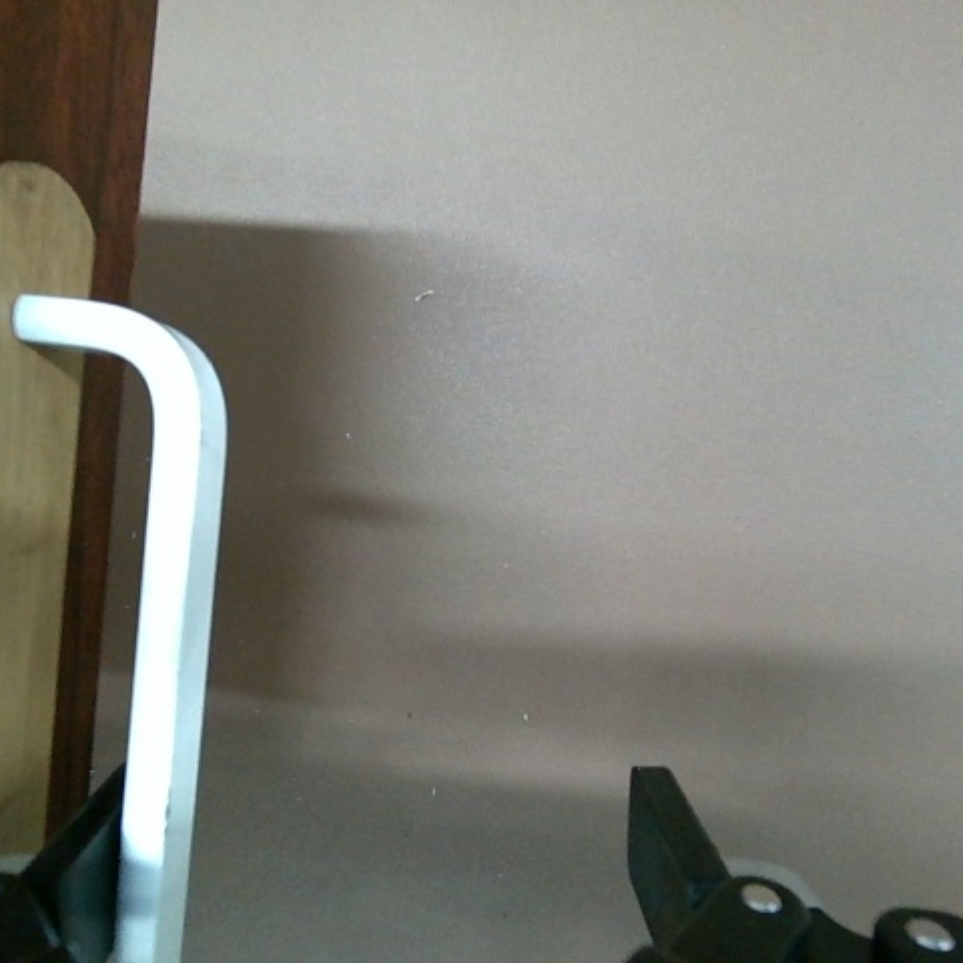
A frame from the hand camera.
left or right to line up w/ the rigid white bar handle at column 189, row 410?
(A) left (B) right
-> A
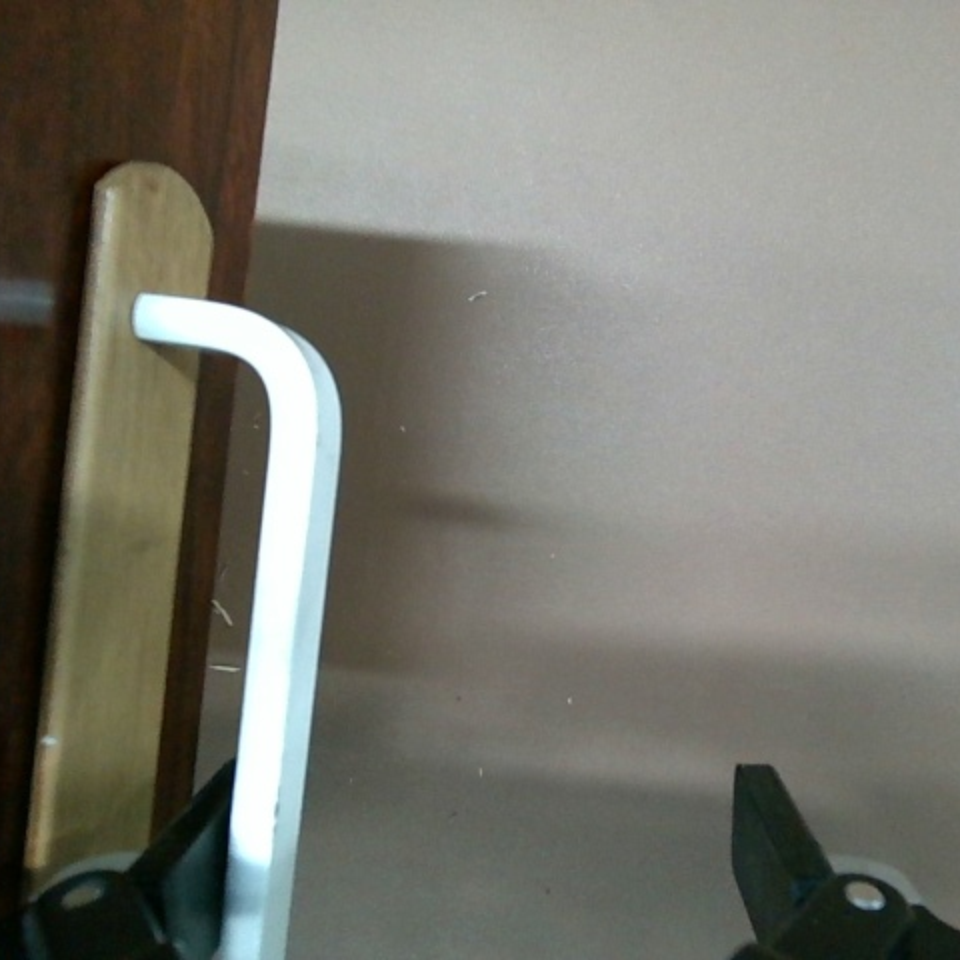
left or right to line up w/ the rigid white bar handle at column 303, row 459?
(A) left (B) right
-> A
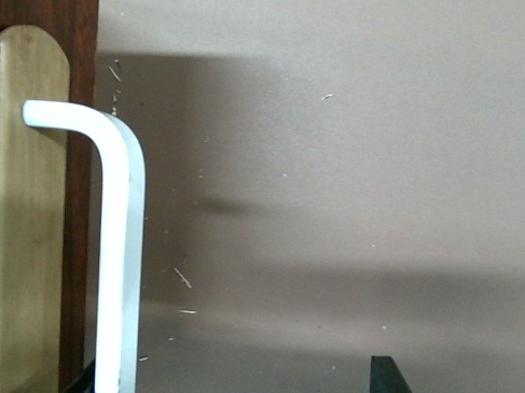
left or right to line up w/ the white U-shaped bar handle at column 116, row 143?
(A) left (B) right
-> A
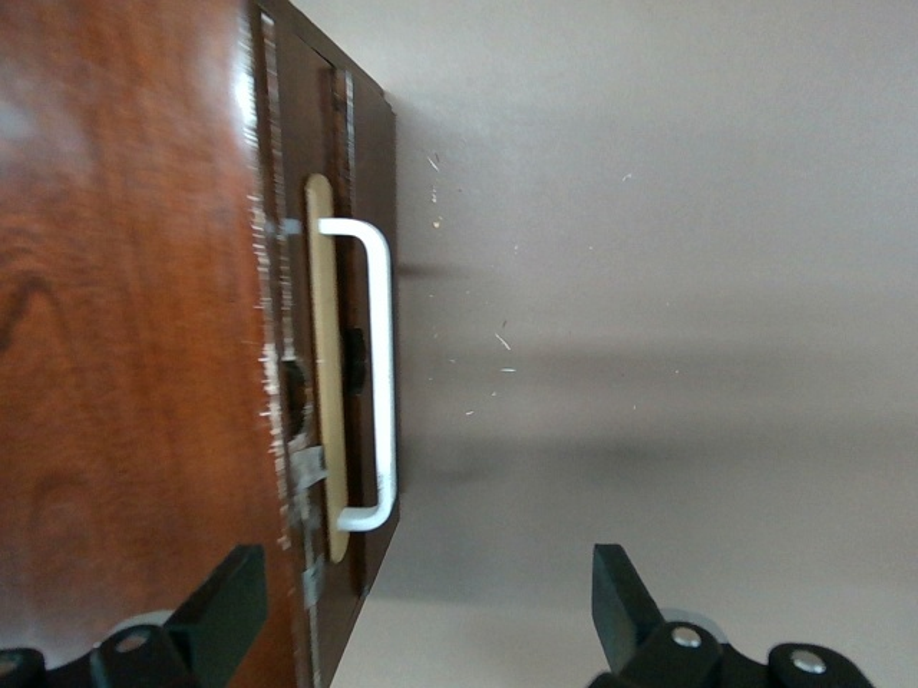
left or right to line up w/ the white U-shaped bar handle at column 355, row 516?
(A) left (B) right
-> A
